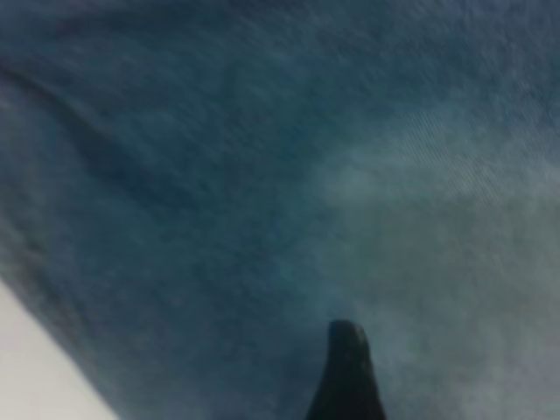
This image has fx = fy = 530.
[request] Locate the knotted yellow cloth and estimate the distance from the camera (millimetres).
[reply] I don't see the knotted yellow cloth anywhere in the frame.
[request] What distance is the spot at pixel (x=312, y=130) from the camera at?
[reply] 174 millimetres
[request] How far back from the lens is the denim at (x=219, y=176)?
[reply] 174 millimetres
